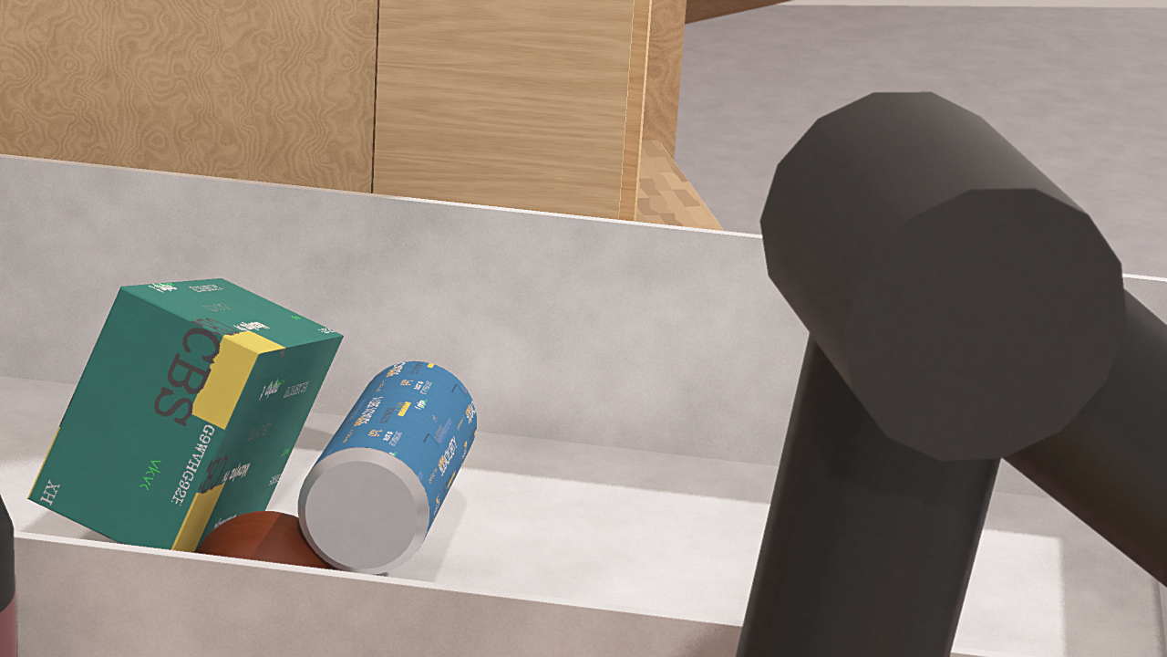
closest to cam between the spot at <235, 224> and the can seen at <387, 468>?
can seen at <387, 468>
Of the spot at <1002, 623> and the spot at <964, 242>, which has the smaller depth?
spot at <964, 242>
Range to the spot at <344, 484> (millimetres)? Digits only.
1068
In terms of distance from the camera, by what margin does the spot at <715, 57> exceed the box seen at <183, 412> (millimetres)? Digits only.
4269
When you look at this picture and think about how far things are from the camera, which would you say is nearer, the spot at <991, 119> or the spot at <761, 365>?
spot at <761, 365>
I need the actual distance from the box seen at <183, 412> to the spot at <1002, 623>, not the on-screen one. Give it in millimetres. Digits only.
374
